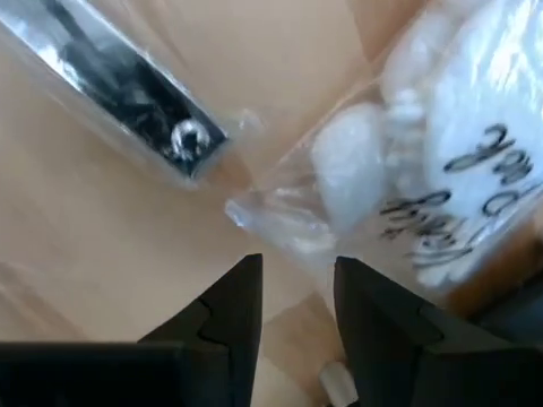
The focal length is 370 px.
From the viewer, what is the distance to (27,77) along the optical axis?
80 mm

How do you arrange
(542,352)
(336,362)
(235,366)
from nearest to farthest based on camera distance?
(542,352)
(235,366)
(336,362)

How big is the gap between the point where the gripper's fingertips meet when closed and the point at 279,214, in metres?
0.017

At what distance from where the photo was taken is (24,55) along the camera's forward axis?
78mm

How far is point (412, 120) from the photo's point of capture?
0.086 m

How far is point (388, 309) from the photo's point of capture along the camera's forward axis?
71 mm

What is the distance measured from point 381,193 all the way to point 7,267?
9.9 centimetres

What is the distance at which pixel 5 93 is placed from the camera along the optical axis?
0.080m

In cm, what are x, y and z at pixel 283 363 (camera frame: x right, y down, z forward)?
(0.4, 5.9, 13.5)

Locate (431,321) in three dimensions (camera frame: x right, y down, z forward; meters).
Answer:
(0.029, 0.021, 0.066)

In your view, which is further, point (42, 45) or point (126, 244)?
point (126, 244)

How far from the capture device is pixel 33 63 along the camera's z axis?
79mm

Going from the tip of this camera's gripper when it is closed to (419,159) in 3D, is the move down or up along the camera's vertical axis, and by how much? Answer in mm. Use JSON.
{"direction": "up", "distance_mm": 29}

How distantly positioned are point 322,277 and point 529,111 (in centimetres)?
7.4

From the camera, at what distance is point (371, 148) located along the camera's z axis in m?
0.091

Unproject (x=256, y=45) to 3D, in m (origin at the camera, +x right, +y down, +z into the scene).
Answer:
(-0.004, -0.039, 0.091)

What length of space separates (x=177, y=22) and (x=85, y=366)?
7.6 cm

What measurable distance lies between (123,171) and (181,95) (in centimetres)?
2.5

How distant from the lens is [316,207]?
0.110 meters

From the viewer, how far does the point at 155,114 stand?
0.088 meters

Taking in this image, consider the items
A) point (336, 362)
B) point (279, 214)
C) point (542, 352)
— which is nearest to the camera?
point (542, 352)

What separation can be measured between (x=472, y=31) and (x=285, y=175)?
0.184 feet

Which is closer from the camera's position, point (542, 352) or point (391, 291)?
point (542, 352)

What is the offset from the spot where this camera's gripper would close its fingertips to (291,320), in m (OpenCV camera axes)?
(-0.002, 0.022, 0.019)

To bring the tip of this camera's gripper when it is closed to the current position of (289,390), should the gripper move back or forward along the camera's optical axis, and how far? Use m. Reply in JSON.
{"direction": "forward", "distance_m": 0.032}

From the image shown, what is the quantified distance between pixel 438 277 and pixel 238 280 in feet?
0.254

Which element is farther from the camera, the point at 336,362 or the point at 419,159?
the point at 336,362
